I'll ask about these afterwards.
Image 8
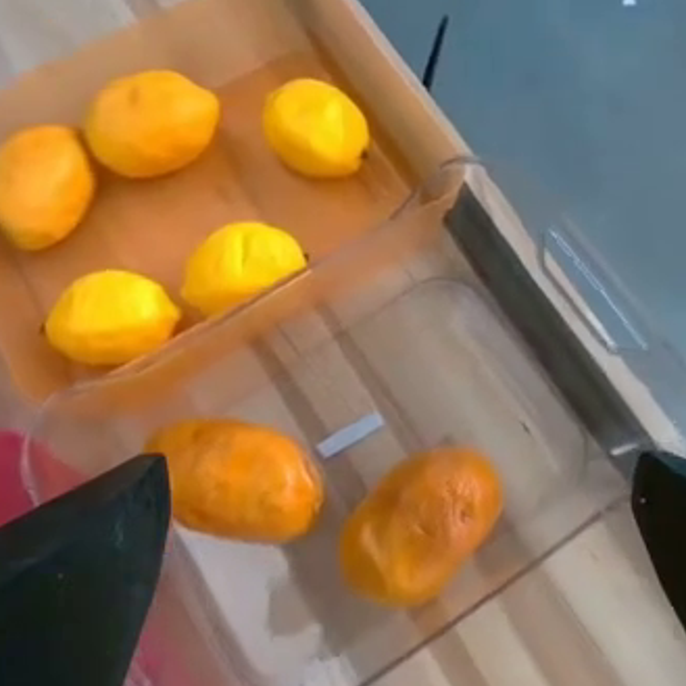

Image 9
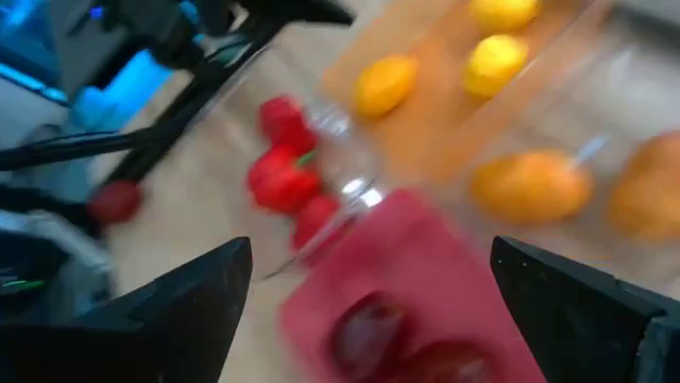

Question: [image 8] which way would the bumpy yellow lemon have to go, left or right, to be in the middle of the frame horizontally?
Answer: Right

